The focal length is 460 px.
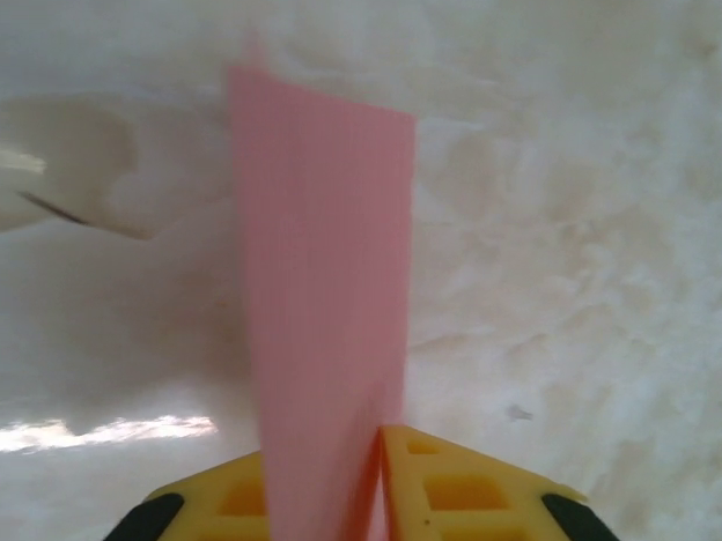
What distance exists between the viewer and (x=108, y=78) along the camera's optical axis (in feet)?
0.30

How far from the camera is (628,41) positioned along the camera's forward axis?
15.3cm

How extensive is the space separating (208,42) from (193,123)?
0.02 meters

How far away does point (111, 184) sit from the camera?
0.10 m

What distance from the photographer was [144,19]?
90 millimetres

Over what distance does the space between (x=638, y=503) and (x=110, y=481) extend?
251 mm

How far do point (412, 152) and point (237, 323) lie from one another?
65 millimetres

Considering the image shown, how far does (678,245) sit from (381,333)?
0.495 feet

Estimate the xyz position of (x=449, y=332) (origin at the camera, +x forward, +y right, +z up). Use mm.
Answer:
(147, 29, -20)

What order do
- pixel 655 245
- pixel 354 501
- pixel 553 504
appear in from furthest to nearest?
pixel 655 245 → pixel 354 501 → pixel 553 504

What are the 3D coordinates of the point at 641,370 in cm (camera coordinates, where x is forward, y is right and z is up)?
(20.5, 12.8, -4.6)

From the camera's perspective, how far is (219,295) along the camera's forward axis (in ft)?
0.36

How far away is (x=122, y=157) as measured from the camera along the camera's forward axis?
0.09 meters

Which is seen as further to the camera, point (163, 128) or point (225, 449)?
point (225, 449)

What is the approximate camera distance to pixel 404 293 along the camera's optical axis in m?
0.13

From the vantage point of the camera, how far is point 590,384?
189 millimetres

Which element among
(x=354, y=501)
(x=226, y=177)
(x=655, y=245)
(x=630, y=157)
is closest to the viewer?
(x=354, y=501)

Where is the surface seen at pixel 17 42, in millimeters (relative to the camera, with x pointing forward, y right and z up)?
(83, -63, 42)

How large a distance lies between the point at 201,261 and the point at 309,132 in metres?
0.04

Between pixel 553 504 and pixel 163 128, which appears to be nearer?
pixel 553 504

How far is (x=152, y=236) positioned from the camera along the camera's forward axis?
0.329 feet

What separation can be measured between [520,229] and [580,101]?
0.154 ft
